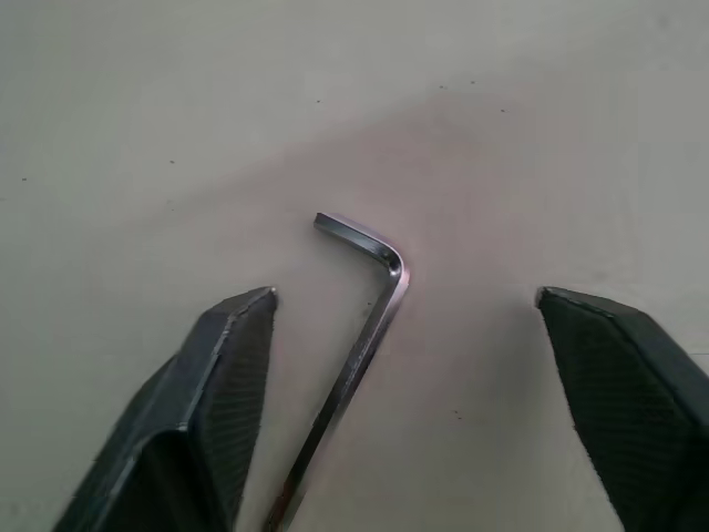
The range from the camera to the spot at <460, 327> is 10 cm.
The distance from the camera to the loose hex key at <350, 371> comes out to 10 cm.
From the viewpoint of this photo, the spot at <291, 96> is 12 cm away.
